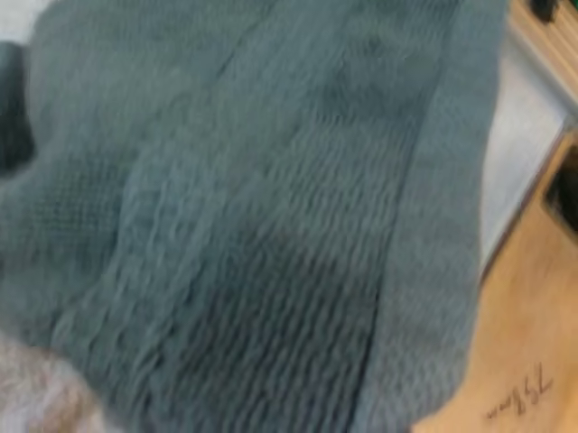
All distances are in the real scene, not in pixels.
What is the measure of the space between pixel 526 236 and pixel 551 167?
0.06 m

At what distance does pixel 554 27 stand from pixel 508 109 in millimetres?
91

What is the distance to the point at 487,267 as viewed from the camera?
1.188ft

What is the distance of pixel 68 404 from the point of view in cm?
22.7

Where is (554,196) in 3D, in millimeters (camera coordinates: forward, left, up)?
(403, -183, 22)

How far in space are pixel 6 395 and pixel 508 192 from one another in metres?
0.32

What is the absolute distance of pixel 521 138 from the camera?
0.39 m

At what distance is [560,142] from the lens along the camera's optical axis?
1.362 feet

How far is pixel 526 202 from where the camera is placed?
0.39m

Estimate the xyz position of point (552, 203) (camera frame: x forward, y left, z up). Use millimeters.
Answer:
(401, -180, 17)

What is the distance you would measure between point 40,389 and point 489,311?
262 mm

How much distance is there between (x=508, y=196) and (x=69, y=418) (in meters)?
0.30

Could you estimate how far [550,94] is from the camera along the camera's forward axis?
16.47 inches

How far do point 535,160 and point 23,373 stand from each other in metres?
0.35

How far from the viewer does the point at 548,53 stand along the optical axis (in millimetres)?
418

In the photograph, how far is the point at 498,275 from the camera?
1.196ft

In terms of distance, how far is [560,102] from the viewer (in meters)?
0.42

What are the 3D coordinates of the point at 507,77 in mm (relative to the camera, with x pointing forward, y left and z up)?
(393, -145, 106)
